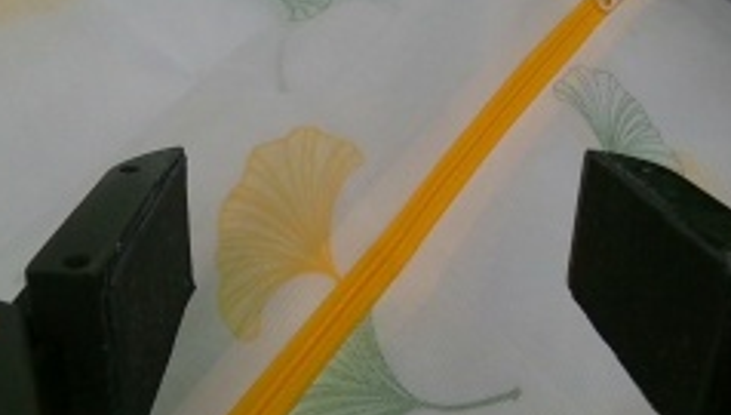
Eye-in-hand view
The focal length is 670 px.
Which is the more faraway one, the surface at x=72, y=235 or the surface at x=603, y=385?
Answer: surface at x=603, y=385
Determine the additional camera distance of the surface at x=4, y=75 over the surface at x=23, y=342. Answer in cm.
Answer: 8.9
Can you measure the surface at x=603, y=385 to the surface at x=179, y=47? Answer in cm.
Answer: 14.9
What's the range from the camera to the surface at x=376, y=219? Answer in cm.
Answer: 18.0
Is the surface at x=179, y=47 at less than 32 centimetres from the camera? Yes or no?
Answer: Yes.
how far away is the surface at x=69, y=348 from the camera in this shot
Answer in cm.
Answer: 7.2
